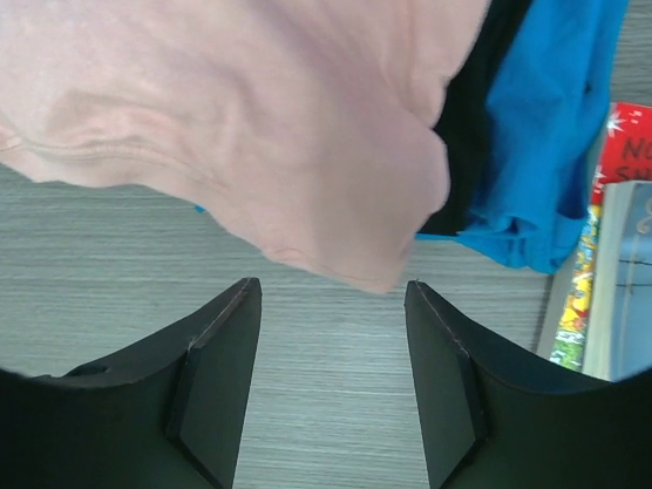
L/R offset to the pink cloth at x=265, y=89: left by 27 mm
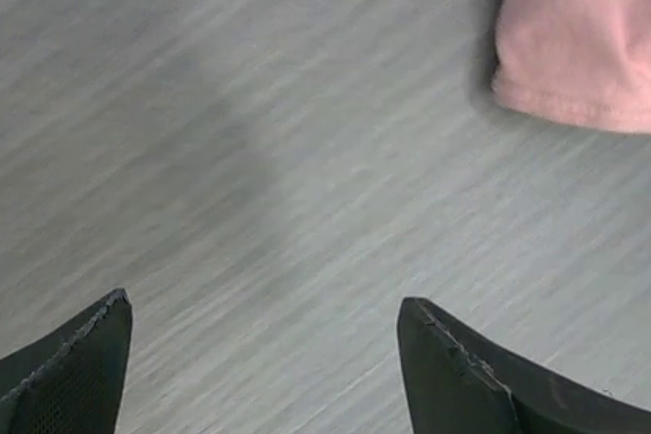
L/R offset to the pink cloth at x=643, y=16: right by 133 mm
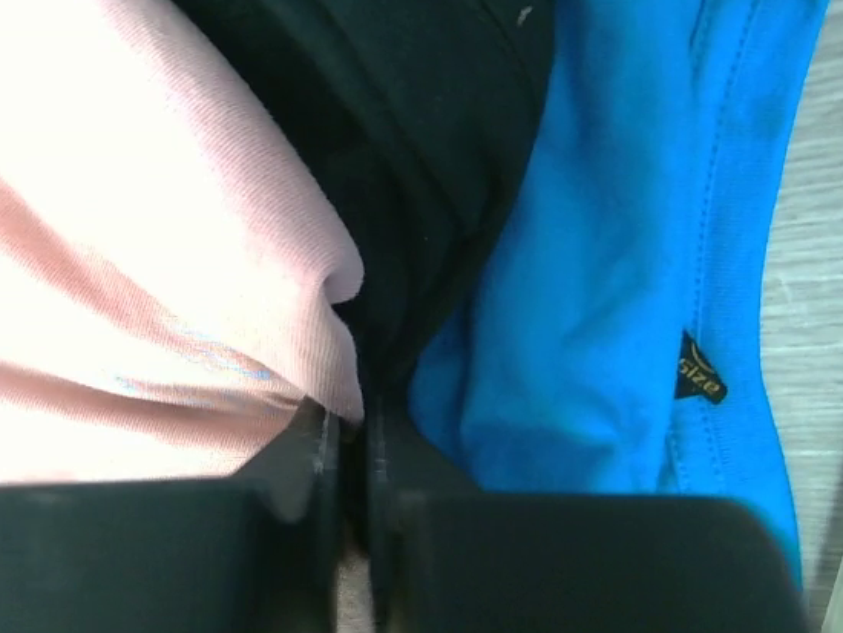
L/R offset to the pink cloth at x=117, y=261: left by 49 mm
